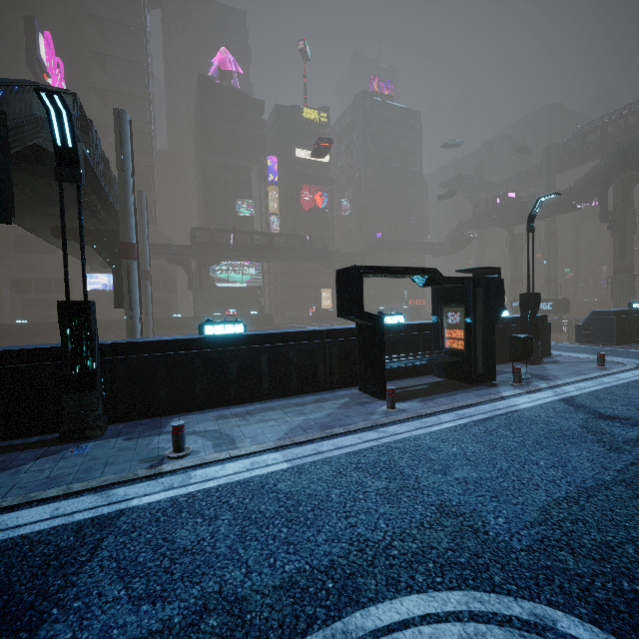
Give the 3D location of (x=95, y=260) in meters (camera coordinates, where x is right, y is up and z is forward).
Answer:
(-22.00, 5.83, 31.36)

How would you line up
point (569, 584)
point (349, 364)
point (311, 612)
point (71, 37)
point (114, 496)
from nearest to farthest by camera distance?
point (311, 612)
point (569, 584)
point (114, 496)
point (349, 364)
point (71, 37)

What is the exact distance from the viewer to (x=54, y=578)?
3.32 metres

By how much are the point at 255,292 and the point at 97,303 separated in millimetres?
26741

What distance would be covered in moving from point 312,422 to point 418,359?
4730 mm

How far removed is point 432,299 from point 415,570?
31.4ft

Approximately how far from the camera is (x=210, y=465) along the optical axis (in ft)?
18.6

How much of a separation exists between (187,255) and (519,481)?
5019cm

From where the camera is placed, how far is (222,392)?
29.5ft

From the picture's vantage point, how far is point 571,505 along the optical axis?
421 cm

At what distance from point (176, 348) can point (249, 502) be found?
17.4ft

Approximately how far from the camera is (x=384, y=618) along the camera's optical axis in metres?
2.78

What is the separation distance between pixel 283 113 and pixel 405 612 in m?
75.2

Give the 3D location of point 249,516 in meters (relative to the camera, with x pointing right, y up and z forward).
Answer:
(-0.93, -2.60, 4.21)

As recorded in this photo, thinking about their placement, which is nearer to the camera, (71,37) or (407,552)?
(407,552)

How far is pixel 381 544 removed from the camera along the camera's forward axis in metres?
3.64

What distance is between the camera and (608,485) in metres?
4.63

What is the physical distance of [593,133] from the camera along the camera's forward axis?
60.1m

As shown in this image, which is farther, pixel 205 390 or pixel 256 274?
pixel 256 274

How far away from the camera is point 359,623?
2742mm

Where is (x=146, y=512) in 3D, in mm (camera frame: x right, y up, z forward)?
(-2366, -2638, 4363)

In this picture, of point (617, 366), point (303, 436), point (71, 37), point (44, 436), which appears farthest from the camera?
point (71, 37)

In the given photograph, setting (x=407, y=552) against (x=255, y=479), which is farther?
(x=255, y=479)
